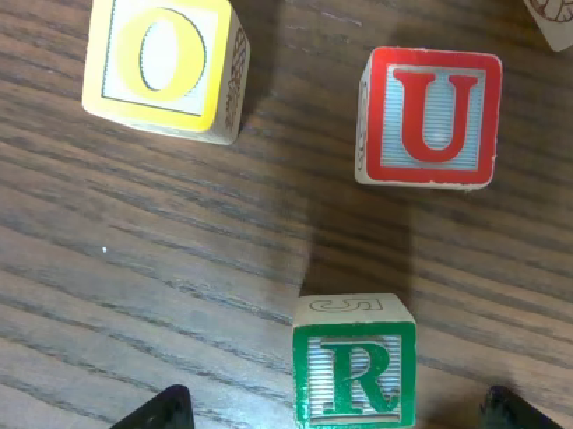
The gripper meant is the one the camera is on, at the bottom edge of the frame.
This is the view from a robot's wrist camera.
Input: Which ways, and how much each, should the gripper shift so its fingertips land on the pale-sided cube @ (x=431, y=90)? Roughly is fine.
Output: Right 2 centimeters, then up 6 centimeters, then forward 4 centimeters.
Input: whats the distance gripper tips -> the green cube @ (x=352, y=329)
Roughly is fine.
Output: Approximately 2 centimeters.
